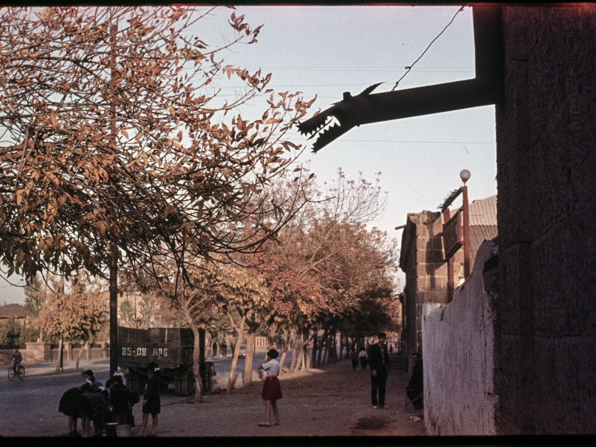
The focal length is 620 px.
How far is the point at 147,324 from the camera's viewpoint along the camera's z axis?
2511 inches

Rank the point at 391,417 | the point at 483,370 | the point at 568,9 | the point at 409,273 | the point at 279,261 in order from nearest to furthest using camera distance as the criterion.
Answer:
1. the point at 568,9
2. the point at 483,370
3. the point at 391,417
4. the point at 279,261
5. the point at 409,273

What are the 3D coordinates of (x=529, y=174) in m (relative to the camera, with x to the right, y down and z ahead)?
(1.35, -0.29, 3.59)

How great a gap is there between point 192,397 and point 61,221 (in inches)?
750

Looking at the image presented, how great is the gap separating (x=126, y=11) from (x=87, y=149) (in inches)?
67.0

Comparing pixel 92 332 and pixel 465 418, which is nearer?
pixel 465 418

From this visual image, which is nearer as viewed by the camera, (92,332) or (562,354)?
(562,354)

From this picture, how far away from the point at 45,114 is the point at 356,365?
4047 centimetres

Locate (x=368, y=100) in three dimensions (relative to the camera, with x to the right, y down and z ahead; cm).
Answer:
(40, -70, 354)

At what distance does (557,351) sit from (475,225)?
1979cm

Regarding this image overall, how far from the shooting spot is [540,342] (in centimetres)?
323

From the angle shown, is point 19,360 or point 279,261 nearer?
point 279,261

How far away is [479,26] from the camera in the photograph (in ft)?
13.9

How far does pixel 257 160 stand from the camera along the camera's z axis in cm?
666

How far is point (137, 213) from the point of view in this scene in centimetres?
612

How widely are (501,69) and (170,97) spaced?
173 inches

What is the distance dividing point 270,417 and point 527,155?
13.1 m

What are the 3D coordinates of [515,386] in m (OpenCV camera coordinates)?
(1.24, 0.93, 3.53)

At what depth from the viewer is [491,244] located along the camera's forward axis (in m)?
4.53

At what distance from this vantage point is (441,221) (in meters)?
20.9

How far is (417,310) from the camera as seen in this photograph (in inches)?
822

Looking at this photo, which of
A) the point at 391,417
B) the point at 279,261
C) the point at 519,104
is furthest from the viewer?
the point at 279,261

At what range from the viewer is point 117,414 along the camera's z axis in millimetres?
12988
